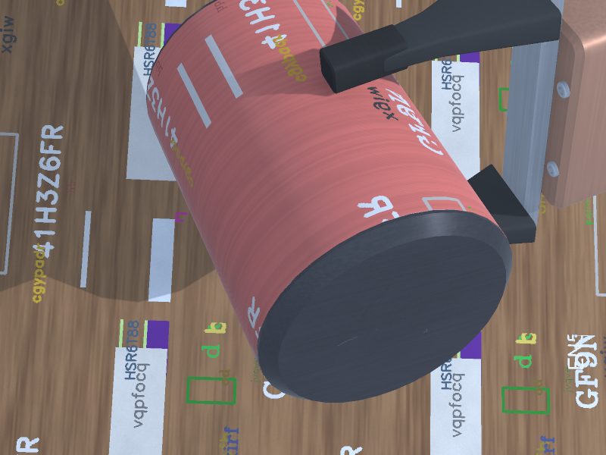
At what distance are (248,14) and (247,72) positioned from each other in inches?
0.91

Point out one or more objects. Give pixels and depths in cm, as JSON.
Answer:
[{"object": "can", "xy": [322, 202], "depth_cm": 26.0}]

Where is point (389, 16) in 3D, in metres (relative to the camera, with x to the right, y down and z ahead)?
(0.058, -0.141, 0.704)

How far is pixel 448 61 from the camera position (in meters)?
0.700

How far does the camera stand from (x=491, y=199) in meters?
0.352

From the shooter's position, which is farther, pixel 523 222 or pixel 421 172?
pixel 523 222

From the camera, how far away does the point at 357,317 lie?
0.883 feet

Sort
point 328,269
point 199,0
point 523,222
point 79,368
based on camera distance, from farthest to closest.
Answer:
point 199,0
point 79,368
point 523,222
point 328,269

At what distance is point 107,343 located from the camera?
65.0cm

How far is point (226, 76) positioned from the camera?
0.971 feet

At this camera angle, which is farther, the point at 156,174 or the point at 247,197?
the point at 156,174

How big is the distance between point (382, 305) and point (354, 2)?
46.7 centimetres

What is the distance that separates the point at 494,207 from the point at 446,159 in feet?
0.242

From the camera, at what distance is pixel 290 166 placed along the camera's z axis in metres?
0.270

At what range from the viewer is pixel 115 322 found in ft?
2.142

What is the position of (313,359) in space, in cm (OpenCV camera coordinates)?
(0.3, 3.4, 27.5)

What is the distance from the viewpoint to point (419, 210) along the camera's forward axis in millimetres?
256

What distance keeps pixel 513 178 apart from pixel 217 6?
11.3cm
